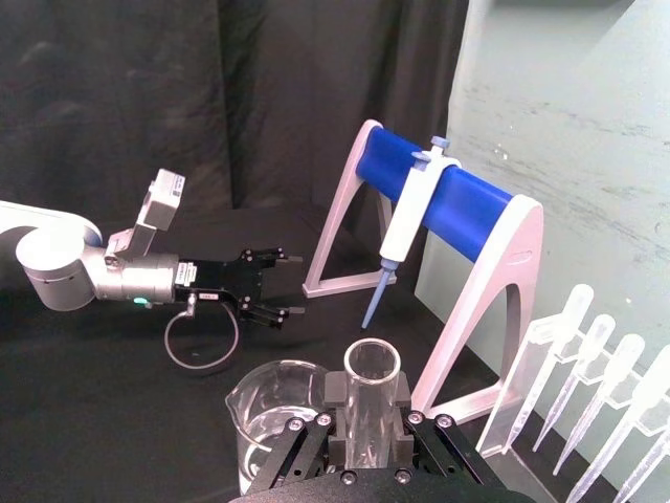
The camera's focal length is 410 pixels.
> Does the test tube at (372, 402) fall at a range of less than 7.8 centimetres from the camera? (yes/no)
no
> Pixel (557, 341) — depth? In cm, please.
33.2 centimetres
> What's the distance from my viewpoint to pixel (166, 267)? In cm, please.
45.8 centimetres
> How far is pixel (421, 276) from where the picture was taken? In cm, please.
115.9 centimetres
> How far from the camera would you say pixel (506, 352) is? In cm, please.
46.7 centimetres
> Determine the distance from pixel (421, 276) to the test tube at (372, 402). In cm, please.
105.1 centimetres
